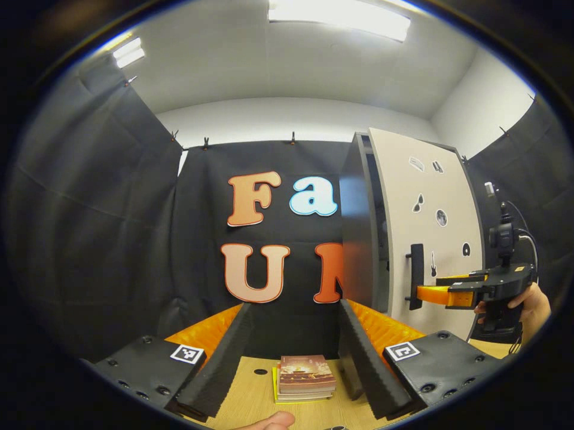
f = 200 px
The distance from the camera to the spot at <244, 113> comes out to 76.1 inches.
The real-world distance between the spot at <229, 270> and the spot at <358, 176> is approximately 26.7 inches.
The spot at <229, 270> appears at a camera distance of 31.3 inches.
